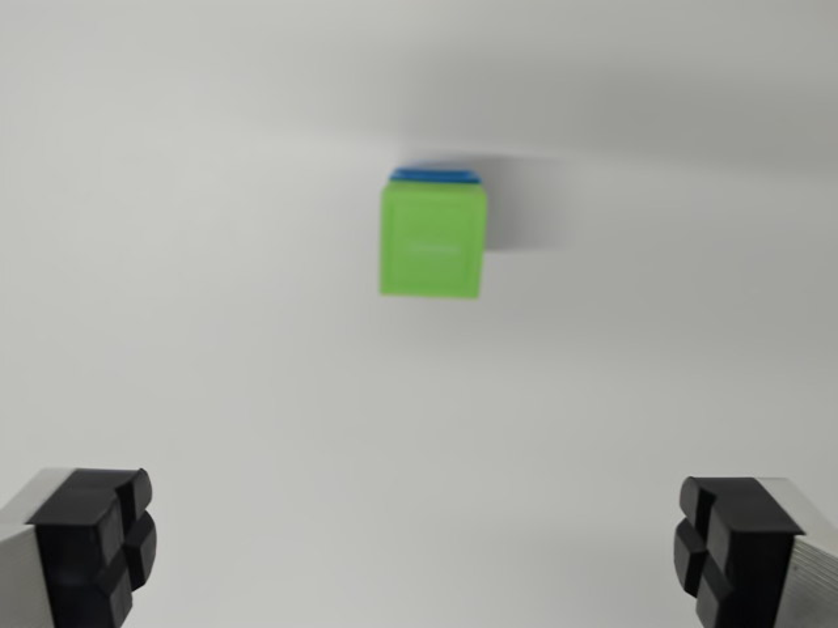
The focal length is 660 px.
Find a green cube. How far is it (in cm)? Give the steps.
Position in the image: (432, 221)
Opposite edges: (381, 237), (483, 241)
Size in pixels = sqrt((483 - 381)^2 + (241 - 237)^2) = 102 px
True size: about 5.3 cm
Distance from the camera = focal length * true size / size in pixels = 660 * 5.3 / 102 = 34.3 cm
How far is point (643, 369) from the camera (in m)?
0.47
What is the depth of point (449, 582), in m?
0.52
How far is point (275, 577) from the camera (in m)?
0.53
